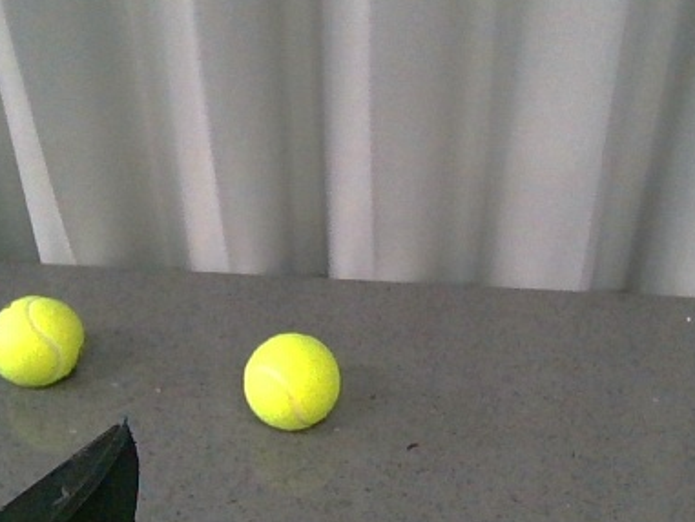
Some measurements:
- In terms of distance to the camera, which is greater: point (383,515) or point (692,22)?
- Point (692,22)
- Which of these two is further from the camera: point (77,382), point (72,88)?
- Point (72,88)
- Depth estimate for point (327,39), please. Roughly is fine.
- Around 62 cm
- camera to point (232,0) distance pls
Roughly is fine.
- Around 61 cm
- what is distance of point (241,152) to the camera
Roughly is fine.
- Around 68 cm
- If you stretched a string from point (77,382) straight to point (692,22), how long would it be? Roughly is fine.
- Around 59 cm
